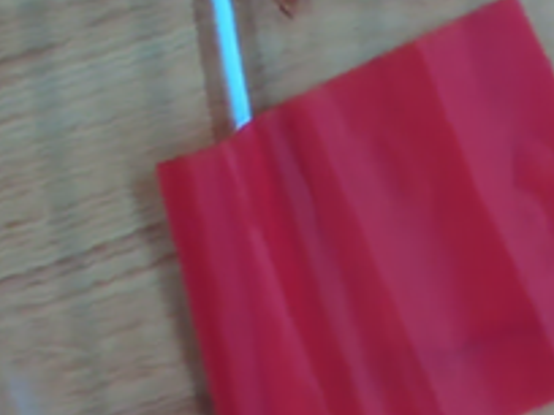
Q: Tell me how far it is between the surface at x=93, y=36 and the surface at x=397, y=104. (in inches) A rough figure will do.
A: 4 inches
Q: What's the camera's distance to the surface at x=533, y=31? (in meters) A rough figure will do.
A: 0.46 meters
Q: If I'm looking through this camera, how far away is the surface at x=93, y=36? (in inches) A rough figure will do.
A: 17 inches
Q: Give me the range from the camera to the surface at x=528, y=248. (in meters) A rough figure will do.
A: 0.46 meters
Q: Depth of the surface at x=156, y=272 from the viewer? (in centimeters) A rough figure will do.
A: 44 centimeters
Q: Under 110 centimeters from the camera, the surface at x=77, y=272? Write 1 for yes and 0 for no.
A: 1
